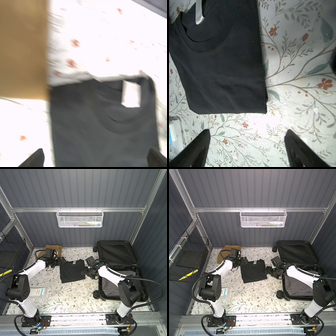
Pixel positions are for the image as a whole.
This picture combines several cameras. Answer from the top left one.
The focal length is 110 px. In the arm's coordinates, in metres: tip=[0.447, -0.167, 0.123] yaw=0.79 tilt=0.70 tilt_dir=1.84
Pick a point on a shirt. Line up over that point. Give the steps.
Shirt: pixel (99, 129)
Spot straight below the gripper: (74, 134)
Gap right in the image: about 0.045 m
Gap up in the image: about 0.004 m
Image right, in the arm's axes = (cos(yaw), sin(yaw)) = (cos(0.79), sin(0.79)) = (0.704, 0.710)
Image up, in the arm's axes = (-sin(yaw), cos(yaw)) = (-0.710, 0.704)
Move = gap right * image right + gap up * image up = 0.045 * (0.704, 0.710) + 0.004 * (-0.710, 0.704) = (0.029, 0.035) m
Goal = tip + move = (0.447, -0.167) + (0.029, 0.035) = (0.476, -0.132) m
Distance to move = sqrt(0.029^2 + 0.035^2) = 0.045 m
Lined up before the move (within 0.02 m)? 0.045 >= 0.02, so no
